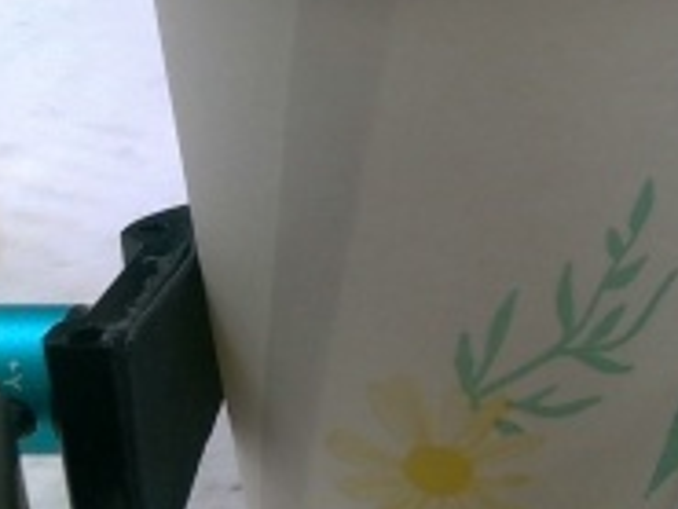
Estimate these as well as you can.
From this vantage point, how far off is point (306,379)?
66 millimetres
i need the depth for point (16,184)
241 millimetres
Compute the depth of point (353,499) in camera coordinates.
69 millimetres
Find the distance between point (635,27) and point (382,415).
34 millimetres
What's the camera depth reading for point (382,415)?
64 millimetres
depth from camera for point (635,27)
50 millimetres
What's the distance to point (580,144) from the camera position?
53 millimetres
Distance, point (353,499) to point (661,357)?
29 millimetres
